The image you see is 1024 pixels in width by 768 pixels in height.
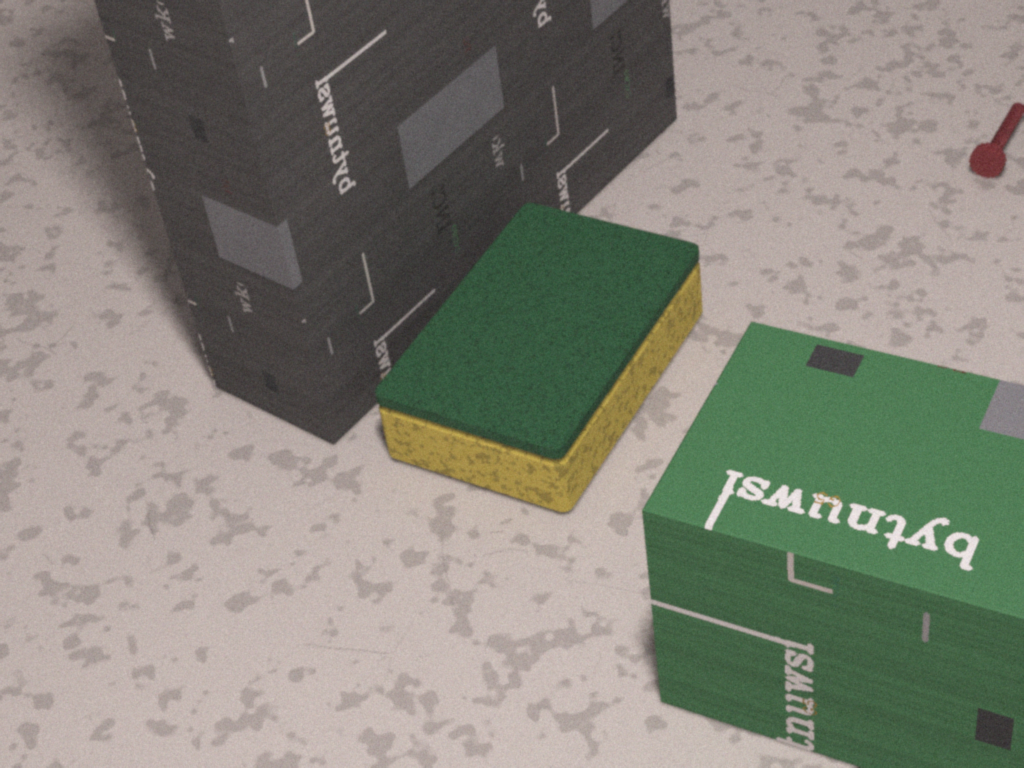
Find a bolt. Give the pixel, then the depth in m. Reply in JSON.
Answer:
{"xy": [993, 152], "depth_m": 0.627}

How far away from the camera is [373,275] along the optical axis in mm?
561

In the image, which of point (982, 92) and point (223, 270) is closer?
point (223, 270)

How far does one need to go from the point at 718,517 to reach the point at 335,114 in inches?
6.65

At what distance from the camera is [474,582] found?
53.0 cm

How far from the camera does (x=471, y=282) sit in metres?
0.581

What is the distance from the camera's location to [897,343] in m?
0.581

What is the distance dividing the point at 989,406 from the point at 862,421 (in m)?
0.031

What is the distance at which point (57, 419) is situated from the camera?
601mm

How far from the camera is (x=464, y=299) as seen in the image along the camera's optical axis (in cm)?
57.5

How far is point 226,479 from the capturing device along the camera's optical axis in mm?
572

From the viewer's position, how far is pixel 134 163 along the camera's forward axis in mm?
701

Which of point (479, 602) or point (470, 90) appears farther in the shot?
point (470, 90)

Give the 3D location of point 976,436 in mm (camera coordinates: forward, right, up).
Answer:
(443, 112, -13)

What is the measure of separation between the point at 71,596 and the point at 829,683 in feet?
0.747

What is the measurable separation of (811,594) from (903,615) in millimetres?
22

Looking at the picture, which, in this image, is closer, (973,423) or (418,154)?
(973,423)

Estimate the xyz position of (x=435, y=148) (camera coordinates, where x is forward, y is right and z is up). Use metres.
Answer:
(0.564, -0.023, 0.072)
